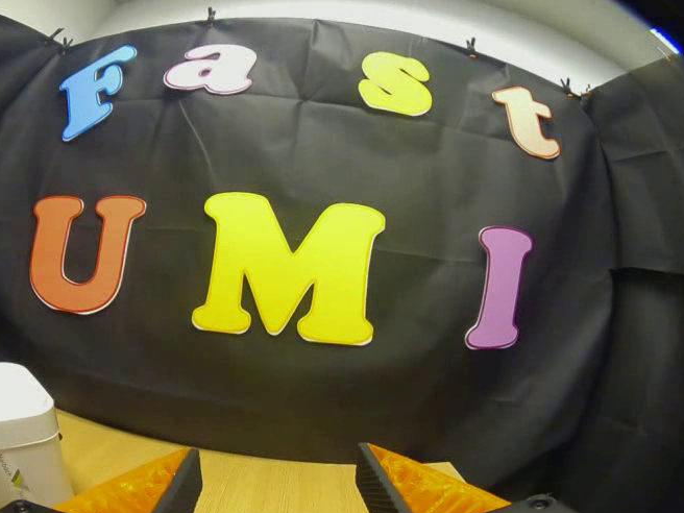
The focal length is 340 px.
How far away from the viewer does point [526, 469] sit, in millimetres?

Somewhere near 651 mm.

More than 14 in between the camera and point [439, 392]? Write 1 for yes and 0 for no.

1

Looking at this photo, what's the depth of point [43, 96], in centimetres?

61.7 cm from the camera.

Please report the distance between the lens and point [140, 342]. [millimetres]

Approximately 558 mm.

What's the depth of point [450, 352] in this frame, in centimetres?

Estimated at 65.5 cm.

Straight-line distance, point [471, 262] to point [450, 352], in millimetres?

About 222 mm apart.

